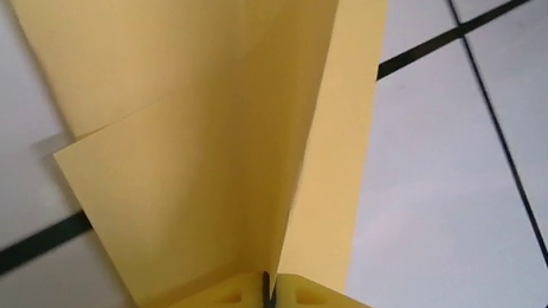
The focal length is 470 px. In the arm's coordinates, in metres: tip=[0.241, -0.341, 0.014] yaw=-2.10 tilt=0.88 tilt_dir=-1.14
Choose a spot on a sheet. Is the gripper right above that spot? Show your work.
Sheet: pixel (207, 77)
Where the gripper would land: (254, 295)
Offset right in the image ≈ -0.014 m
Offset up in the image ≈ 0.044 m
Image right, in the arm's axes = (cos(yaw), sin(yaw)) = (cos(-2.10), sin(-2.10)) = (-0.505, -0.863)
Image up, in the arm's axes = (-sin(yaw), cos(yaw)) = (0.863, -0.505)
Move = offset right × image right + offset up × image up = -0.014 × (-0.505, -0.863) + 0.044 × (0.863, -0.505) = (0.045, -0.010) m
Target = tip + move = (0.241, -0.341) + (0.045, -0.010) = (0.286, -0.351) m
Length of the move = √(0.045² + (-0.010)²) = 0.046 m
Lined up (within 0.02 m)? 0.046 ≥ 0.02, so no
